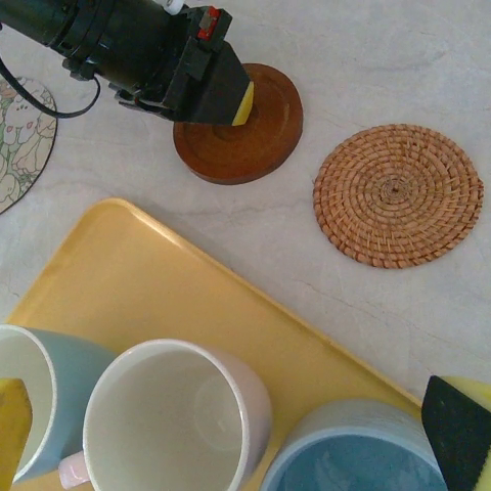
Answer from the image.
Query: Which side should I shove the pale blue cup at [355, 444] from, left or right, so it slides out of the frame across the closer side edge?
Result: left
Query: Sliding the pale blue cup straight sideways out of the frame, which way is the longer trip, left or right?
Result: left
